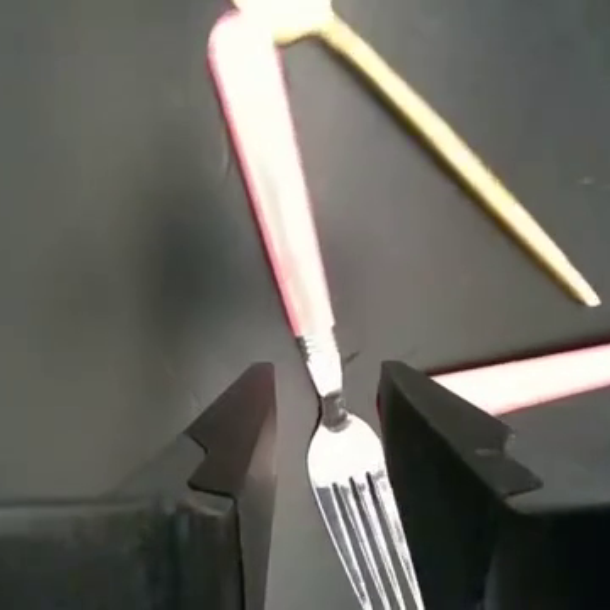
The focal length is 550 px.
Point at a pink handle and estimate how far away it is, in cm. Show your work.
Pixel: (246, 66)
Opposite edges: (245, 181), (301, 166)
Apparent span = sqrt((301 - 245)^2 + (181 - 166)^2) = 58 px
True span: about 1.8 cm
Depth = focal length * true span / apparent span = 550 * 1.8 / 58 = 17.1 cm
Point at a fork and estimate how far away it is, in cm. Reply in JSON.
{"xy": [348, 471], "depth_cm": 19.1}
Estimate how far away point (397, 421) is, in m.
0.093
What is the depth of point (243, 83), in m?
0.163
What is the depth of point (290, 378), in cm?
18.5
